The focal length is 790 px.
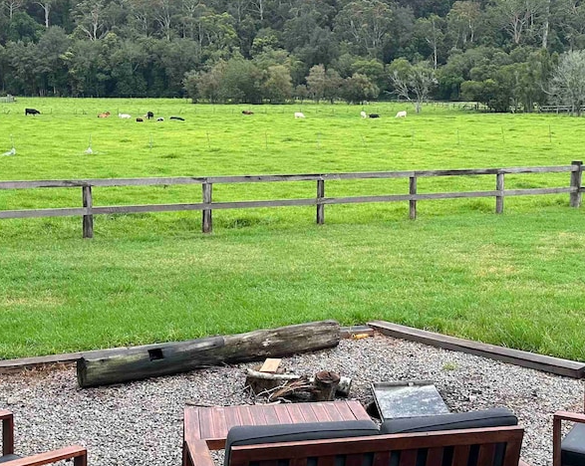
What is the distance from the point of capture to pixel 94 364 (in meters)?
6.68

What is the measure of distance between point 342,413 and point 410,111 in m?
71.3

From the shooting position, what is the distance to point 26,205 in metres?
18.7

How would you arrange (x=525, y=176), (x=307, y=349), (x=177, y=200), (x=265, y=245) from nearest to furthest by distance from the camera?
1. (x=307, y=349)
2. (x=265, y=245)
3. (x=177, y=200)
4. (x=525, y=176)

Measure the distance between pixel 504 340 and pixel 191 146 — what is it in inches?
1049

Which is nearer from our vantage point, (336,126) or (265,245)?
(265,245)

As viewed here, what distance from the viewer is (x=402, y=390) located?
6.02m

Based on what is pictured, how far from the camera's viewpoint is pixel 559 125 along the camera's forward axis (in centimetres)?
4900

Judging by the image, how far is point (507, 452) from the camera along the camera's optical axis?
358cm

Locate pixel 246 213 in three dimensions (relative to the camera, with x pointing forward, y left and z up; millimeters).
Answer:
(17574, 1019, 450)

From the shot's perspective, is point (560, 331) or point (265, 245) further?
point (265, 245)

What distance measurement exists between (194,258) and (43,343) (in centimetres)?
459

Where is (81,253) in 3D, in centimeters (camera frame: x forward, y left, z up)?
(1257, 335, -31)

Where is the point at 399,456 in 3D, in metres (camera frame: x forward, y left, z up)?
(3.47, -0.46, -0.96)

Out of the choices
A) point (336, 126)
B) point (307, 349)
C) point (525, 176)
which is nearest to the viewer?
point (307, 349)

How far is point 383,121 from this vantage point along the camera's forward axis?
52487 millimetres

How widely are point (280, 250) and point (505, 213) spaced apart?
652cm

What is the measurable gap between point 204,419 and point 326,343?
2947 millimetres

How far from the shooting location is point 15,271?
1113cm

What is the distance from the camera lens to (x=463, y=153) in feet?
103

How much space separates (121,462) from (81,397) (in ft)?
4.54

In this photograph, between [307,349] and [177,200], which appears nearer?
[307,349]

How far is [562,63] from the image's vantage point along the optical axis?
7331cm
